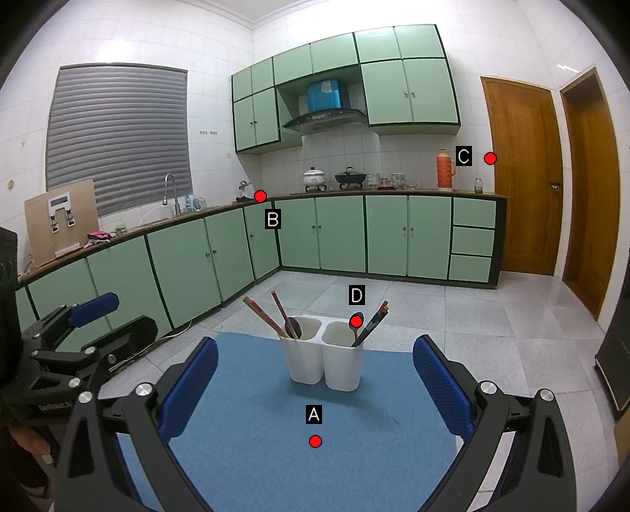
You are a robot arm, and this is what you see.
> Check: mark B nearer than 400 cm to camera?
yes
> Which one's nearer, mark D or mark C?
mark D
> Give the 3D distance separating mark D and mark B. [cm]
289 cm
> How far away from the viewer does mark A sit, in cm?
32 cm
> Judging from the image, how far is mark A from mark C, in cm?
258 cm
